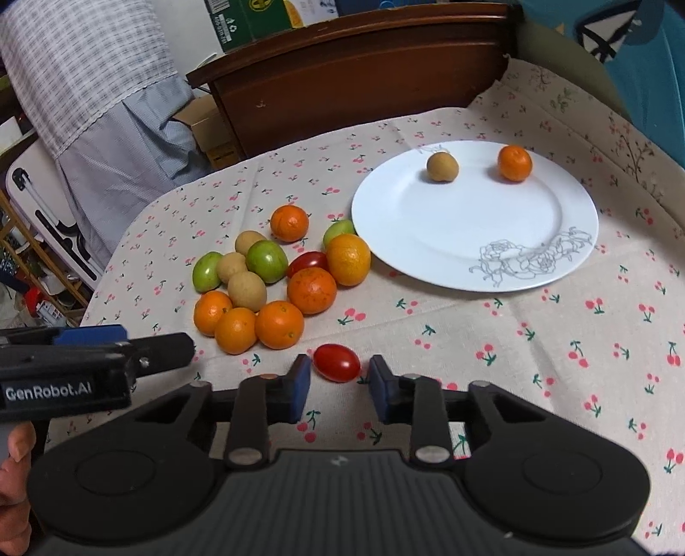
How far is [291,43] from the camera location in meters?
0.334

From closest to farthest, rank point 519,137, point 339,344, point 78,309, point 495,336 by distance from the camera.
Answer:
point 495,336 < point 339,344 < point 519,137 < point 78,309

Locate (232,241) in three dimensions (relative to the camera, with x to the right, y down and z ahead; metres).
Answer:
(-0.104, -0.046, 0.298)

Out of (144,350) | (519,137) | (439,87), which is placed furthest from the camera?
(439,87)

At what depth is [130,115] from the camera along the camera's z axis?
0.488m

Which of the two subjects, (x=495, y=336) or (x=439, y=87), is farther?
(x=439, y=87)

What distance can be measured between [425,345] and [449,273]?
0.158ft

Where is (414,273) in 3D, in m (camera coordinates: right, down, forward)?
(0.047, -0.009, 0.195)

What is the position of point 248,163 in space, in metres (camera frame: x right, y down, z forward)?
(-0.128, -0.178, 0.419)

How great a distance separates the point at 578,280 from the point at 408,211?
145 mm

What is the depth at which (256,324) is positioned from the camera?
0.635ft

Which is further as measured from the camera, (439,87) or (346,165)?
(439,87)

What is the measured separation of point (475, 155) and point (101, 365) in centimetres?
33.8

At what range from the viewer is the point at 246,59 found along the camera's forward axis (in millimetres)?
351

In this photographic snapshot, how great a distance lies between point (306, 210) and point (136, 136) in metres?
0.498

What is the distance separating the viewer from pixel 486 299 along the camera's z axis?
0.180m

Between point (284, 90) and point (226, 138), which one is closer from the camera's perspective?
point (284, 90)

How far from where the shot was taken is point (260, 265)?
0.752 ft

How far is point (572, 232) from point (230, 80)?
47.7 centimetres

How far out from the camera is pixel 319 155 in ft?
1.229

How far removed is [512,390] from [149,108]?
745 millimetres

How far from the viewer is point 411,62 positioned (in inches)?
13.91

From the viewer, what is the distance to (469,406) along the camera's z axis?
0.277ft
